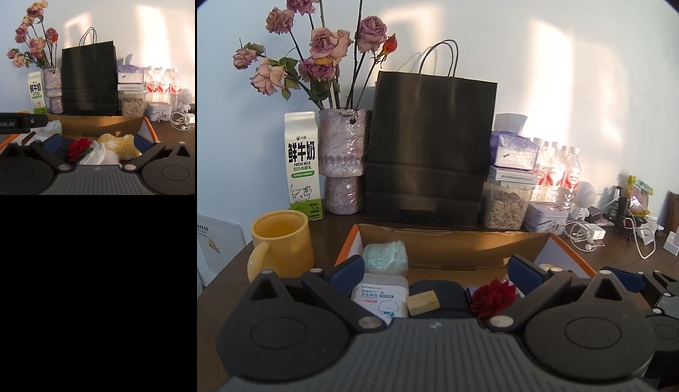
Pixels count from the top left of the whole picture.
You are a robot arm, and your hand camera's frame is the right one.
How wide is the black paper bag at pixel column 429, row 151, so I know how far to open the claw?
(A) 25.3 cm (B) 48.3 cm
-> (A) 25.3 cm
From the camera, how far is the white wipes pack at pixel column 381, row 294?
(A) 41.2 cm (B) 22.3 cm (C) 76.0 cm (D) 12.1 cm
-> (B) 22.3 cm
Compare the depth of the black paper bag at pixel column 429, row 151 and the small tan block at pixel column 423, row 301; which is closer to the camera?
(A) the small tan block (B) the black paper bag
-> (A) the small tan block
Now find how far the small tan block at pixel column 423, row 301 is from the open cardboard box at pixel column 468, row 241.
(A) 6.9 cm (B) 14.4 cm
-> (B) 14.4 cm
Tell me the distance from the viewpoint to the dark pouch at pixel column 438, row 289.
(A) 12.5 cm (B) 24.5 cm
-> (B) 24.5 cm
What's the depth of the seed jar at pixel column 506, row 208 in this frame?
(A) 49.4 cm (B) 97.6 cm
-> (A) 49.4 cm
